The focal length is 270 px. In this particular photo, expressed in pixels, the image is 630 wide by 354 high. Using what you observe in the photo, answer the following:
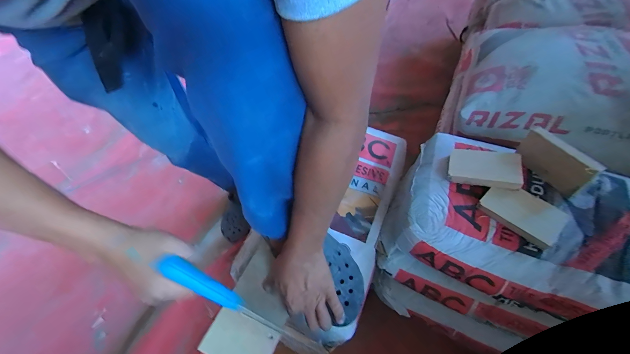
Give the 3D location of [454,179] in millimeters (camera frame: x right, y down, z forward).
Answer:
(267, 5, 515)

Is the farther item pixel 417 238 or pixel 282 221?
pixel 417 238

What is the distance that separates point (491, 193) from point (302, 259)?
35.7 centimetres

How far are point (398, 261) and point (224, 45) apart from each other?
20.16 inches

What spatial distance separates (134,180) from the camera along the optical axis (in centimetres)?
123.8

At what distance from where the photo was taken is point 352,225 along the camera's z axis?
23.97 inches

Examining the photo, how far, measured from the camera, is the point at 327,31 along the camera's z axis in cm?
17.4

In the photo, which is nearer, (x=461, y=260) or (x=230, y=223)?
(x=461, y=260)

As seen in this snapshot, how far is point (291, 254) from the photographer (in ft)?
1.324

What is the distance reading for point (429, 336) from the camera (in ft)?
2.502

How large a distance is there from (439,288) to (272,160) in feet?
1.476

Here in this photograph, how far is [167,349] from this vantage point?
0.803 m

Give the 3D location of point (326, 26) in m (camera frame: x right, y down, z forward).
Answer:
(0.007, -0.096, 0.172)

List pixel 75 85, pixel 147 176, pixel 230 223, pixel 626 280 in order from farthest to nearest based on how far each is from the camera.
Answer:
pixel 147 176
pixel 230 223
pixel 75 85
pixel 626 280

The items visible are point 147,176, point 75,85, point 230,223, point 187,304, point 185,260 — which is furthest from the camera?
point 147,176

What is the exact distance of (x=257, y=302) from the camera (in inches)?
19.50

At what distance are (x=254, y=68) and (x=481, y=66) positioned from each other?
2.121 feet

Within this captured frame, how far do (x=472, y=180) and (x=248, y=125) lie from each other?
17.46 inches

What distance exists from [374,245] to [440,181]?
0.192m

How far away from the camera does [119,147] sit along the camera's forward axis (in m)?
1.257

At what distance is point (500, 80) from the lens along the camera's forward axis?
23.71 inches

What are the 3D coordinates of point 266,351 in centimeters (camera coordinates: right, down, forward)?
(-8.0, 29.0, 45.0)

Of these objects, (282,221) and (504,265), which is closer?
(282,221)
